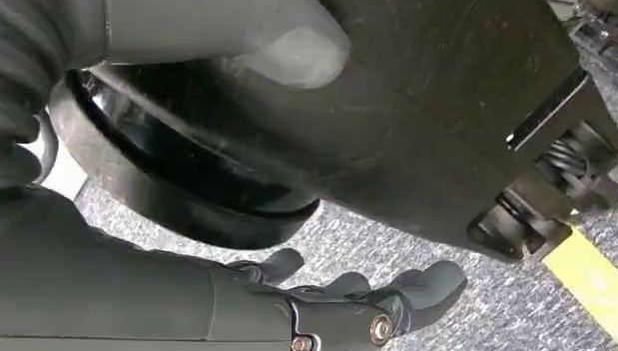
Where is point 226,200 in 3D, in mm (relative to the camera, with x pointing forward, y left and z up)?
(154, 29, -9)

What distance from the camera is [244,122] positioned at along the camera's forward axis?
5.14 inches

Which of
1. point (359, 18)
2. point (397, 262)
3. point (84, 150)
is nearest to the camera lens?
point (359, 18)

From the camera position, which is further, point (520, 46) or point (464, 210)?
point (464, 210)

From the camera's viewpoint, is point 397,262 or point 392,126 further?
point 397,262

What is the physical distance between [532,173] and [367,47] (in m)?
0.105

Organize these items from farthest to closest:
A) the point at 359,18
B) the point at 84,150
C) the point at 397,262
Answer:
the point at 397,262 → the point at 84,150 → the point at 359,18

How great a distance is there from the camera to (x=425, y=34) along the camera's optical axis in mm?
126

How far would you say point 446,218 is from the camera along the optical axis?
0.598 feet

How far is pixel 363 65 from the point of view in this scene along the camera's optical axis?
0.127 meters

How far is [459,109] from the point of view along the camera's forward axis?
14.6 centimetres

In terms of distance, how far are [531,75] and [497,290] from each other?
0.510 m

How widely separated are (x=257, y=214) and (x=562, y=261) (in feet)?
1.705

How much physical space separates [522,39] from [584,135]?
0.079 meters

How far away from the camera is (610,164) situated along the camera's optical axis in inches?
7.72

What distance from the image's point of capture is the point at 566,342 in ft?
1.718

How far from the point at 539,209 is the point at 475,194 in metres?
0.036

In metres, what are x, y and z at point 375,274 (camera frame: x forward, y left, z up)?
(0.693, -0.110, -0.161)

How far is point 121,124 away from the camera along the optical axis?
0.143 m

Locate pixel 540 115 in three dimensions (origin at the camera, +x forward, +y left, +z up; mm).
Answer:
(160, -89, 23)

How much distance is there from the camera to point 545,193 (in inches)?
7.34

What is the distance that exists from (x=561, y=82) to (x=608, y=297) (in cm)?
48.4
